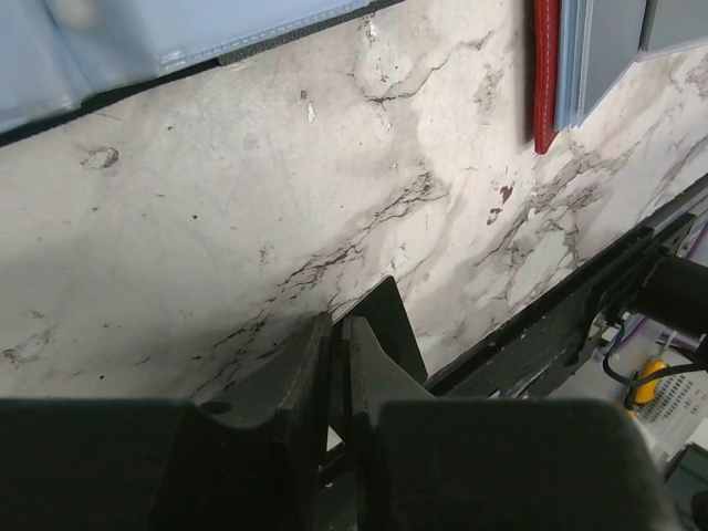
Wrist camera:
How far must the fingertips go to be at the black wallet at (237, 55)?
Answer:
8.9 centimetres
